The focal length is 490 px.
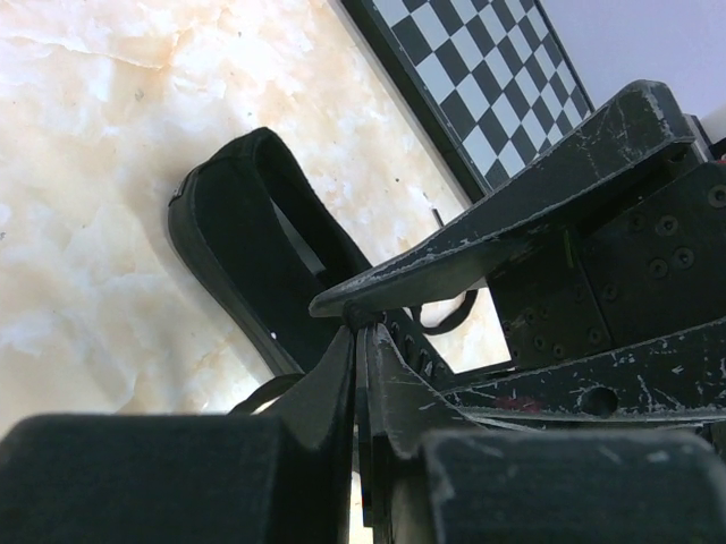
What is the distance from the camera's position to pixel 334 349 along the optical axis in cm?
12.5

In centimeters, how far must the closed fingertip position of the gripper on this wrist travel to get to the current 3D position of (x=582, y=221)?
7.7

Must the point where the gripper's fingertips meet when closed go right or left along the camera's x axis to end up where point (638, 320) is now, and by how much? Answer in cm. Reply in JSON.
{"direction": "right", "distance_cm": 7.9}

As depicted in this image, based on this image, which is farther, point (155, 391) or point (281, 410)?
point (155, 391)

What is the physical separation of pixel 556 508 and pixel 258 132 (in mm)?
209

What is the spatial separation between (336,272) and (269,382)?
0.229 ft

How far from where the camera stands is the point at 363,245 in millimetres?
346

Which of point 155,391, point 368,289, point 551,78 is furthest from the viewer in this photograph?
point 551,78

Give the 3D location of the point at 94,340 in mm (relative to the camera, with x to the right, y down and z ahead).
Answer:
(-123, 31, 223)

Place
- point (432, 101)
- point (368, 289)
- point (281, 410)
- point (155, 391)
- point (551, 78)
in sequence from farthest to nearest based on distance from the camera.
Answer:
point (551, 78), point (432, 101), point (155, 391), point (368, 289), point (281, 410)

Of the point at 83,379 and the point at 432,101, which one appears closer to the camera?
the point at 83,379

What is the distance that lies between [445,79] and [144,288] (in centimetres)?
30.5

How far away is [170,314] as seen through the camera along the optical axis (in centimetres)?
24.8

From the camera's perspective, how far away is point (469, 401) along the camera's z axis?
14.0cm

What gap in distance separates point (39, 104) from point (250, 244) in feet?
0.387

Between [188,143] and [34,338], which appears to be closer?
[34,338]

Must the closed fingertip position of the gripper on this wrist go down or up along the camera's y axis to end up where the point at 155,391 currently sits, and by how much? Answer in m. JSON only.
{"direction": "down", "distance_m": 0.039}

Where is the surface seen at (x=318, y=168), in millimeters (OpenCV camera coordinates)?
(-30, -70, 332)

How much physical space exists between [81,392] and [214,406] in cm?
6.3

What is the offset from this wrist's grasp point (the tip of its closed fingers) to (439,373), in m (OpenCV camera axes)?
(0.047, 0.043, 0.150)

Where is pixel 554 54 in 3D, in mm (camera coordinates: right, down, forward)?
(230, -262, 587)

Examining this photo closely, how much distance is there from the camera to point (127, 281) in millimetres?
237

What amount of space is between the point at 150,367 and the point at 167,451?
0.736 ft

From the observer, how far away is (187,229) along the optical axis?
0.238 meters

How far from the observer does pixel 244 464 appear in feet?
0.109

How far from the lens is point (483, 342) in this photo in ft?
1.358

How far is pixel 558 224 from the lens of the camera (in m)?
0.149
